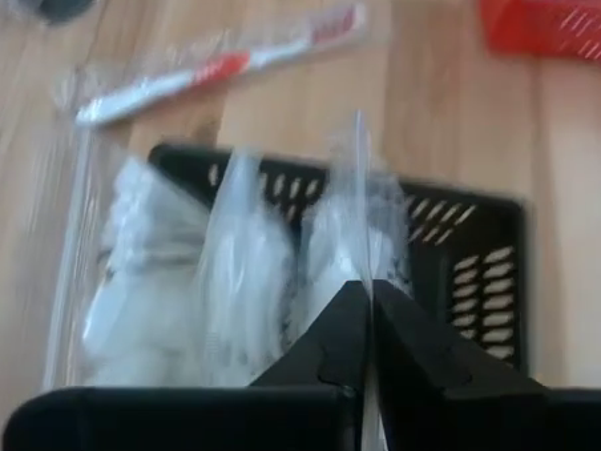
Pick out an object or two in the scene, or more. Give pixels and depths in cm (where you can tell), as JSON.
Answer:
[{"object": "clear-wrapped white packet", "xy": [350, 234]}, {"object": "small black slotted basket", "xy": [476, 269], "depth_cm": 19.3}]

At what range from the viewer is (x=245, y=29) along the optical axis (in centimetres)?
25.2

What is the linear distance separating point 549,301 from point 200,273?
18.4 centimetres

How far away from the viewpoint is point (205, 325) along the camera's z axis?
14.0 cm

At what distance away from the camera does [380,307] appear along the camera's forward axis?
0.09 m

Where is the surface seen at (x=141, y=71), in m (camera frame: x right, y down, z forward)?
(-0.086, -0.084, 0.240)

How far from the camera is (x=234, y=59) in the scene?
0.793ft

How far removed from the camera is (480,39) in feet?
0.86

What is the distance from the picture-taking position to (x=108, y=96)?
231 millimetres

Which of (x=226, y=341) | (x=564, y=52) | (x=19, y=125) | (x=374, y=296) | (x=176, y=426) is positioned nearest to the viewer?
(x=176, y=426)

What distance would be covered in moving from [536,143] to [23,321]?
28.4cm

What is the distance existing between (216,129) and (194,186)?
64 mm

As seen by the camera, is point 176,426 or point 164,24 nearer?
point 176,426

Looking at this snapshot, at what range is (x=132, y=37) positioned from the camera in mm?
245

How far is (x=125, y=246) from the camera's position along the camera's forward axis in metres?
0.14

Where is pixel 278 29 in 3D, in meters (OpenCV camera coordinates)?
(-0.012, -0.115, 0.254)

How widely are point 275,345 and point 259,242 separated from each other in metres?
0.04

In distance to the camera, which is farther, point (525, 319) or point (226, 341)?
point (525, 319)
